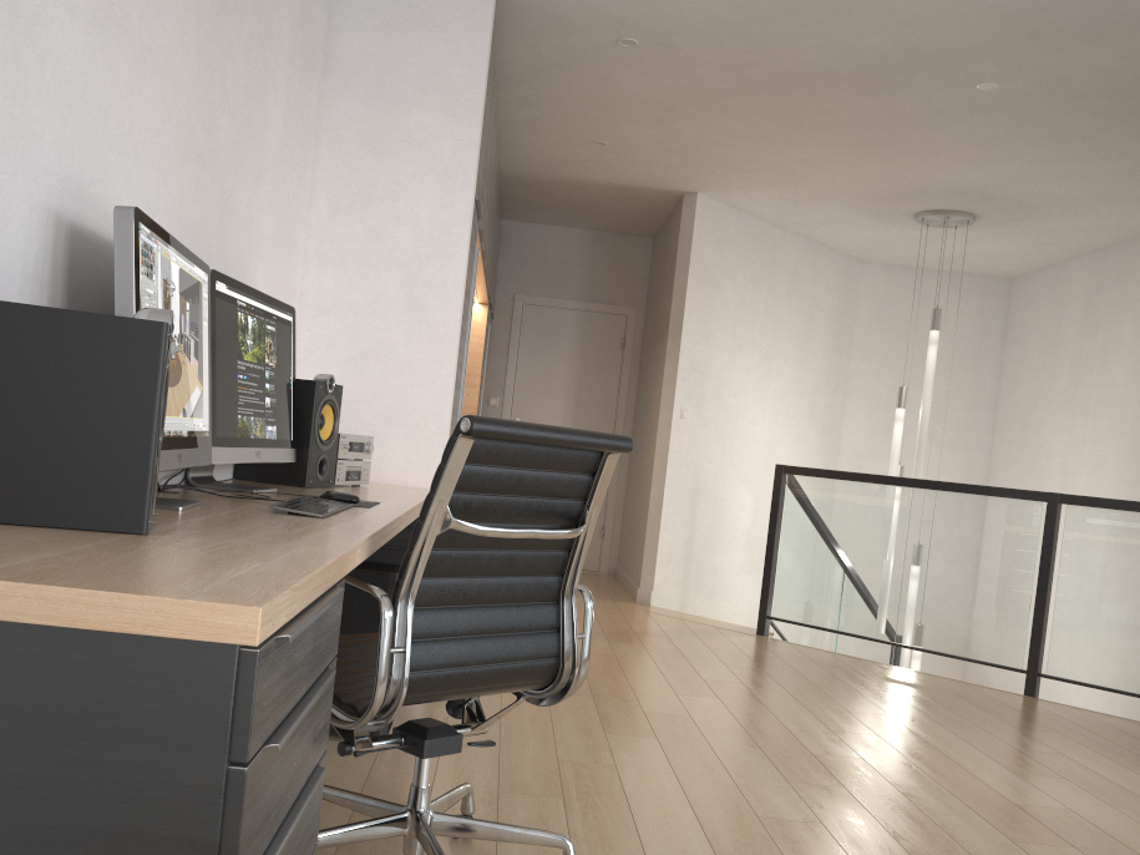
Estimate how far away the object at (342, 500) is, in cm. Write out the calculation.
Opposite edges: (299, 498), (373, 507)
Physical span ≈ 19.8 cm
Apparent span = sqrt((373 - 299)^2 + (507 - 498)^2) = 75 px
Focal length ≈ 1100 px
Depth = focal length * physical span / apparent span = 1100 * 19.8 / 75 = 290.4 cm
